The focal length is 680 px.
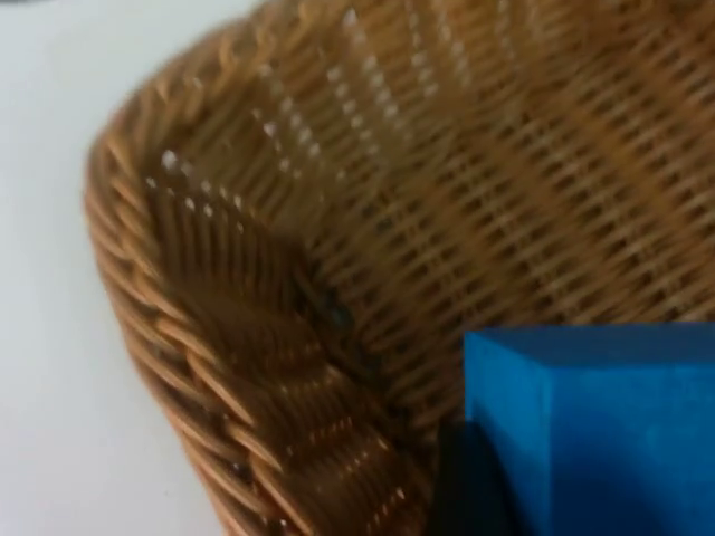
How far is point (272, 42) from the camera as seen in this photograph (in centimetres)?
15.1

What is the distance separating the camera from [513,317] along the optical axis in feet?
0.588

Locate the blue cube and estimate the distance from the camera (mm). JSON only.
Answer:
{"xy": [592, 430], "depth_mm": 83}

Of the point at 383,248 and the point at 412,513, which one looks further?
the point at 383,248

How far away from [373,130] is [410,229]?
0.029 metres

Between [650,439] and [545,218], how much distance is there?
0.111m

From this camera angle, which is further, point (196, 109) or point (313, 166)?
point (313, 166)

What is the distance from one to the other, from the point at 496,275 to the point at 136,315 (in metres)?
0.094

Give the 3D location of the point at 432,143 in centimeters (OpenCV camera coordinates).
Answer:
(2.0, -3.9, 19.3)

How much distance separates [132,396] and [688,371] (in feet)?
0.506

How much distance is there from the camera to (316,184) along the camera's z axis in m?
0.184

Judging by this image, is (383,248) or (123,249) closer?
(123,249)

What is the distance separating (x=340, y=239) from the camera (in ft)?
0.622

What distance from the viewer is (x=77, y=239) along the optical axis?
21.0 cm

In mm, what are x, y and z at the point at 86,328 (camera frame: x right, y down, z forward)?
(-81, 14, 202)

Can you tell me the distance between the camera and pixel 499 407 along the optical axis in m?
0.105

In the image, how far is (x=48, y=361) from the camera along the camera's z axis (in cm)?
20.0

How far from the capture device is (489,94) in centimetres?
19.0
